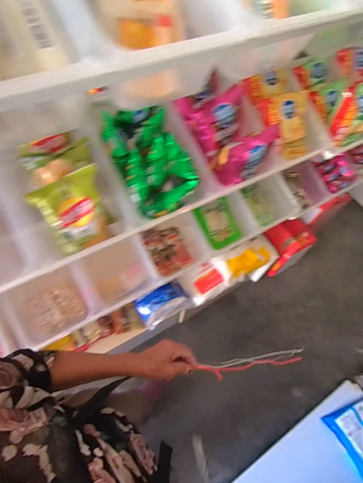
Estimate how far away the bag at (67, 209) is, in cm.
51.5
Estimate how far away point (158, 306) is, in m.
0.984
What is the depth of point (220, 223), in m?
0.929
